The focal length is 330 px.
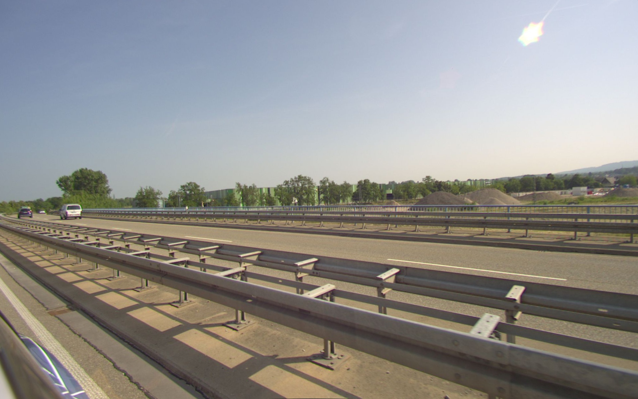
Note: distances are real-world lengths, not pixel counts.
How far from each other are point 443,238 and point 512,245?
226 cm

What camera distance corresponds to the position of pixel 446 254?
9747mm

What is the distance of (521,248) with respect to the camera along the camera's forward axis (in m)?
10.4

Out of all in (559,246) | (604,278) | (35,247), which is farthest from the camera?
(35,247)

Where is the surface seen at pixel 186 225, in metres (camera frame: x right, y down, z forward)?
(-9.78, 2.03, 25.35)

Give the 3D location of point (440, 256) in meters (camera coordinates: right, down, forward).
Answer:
(3.60, 1.60, 9.47)

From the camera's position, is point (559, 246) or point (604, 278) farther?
point (559, 246)

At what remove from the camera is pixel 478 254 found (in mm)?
9675

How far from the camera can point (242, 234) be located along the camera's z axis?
17.2 metres

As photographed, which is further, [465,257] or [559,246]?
[559,246]

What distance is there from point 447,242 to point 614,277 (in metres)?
5.60

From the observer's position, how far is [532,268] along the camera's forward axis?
7574 millimetres

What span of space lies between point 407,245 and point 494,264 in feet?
12.6

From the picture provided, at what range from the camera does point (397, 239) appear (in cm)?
1348

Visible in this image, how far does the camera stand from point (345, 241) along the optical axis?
13.2 metres

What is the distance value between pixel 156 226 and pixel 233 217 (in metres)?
7.31

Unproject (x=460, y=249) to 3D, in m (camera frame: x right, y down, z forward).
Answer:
(4.68, 1.59, 10.63)

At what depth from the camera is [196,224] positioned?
24.6 meters

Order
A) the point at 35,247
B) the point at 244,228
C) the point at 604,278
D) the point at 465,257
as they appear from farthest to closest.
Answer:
the point at 244,228
the point at 35,247
the point at 465,257
the point at 604,278

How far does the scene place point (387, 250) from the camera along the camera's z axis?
1071cm

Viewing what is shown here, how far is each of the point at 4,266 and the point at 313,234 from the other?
1112 cm

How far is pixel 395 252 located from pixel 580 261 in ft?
15.1
